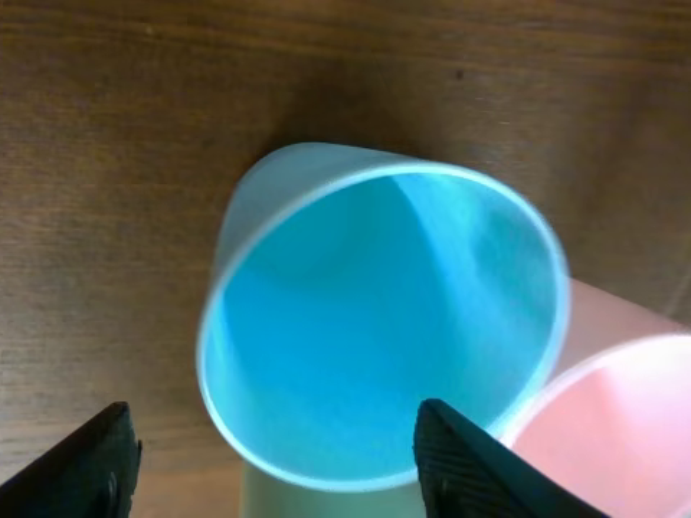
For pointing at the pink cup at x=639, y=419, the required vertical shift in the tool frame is down.
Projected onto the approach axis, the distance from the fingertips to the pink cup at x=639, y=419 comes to 3.8 centimeters.
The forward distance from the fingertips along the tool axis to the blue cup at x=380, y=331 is 5.5 centimeters.
